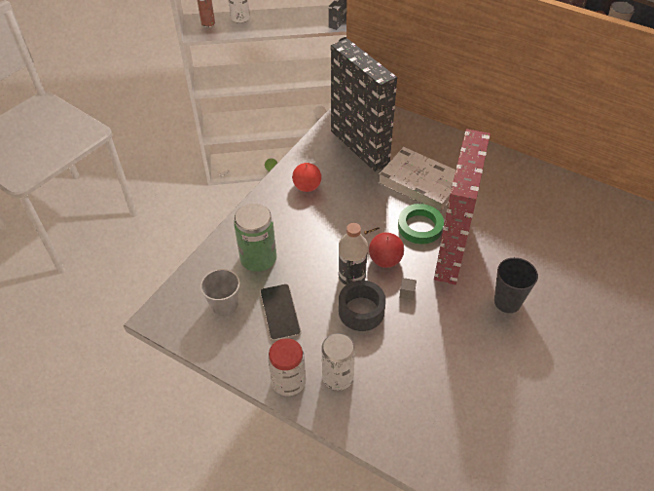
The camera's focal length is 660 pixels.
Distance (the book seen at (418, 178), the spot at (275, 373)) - 0.69m
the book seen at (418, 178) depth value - 1.71m
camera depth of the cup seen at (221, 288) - 1.50m
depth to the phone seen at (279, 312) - 1.48m
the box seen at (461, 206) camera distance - 1.33m
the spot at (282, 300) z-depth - 1.50m
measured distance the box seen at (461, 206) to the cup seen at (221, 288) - 0.57m
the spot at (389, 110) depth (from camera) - 1.64m
